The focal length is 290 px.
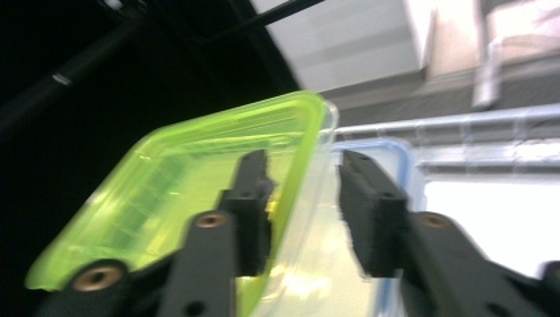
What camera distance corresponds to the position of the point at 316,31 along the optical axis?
1.575 m

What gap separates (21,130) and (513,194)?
1141mm

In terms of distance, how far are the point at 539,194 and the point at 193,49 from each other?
1297 mm

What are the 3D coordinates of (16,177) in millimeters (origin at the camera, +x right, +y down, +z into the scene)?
(-778, 58, 844)

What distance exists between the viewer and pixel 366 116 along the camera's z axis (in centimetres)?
158.7

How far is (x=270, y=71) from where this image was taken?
1339mm

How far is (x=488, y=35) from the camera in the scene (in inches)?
54.70

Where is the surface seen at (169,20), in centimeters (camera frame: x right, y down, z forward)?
(-44.2, -55.5, 115.0)

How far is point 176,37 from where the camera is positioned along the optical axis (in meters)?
1.193

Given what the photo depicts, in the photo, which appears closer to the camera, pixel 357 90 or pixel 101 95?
pixel 101 95

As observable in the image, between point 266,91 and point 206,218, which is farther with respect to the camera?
point 266,91

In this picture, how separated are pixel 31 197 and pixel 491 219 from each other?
1129mm

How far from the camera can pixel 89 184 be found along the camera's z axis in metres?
0.986

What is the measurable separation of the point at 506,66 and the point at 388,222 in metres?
1.679

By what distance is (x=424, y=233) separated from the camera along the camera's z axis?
63 mm

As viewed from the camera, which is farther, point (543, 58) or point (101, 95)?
point (543, 58)

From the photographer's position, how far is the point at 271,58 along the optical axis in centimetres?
145.1
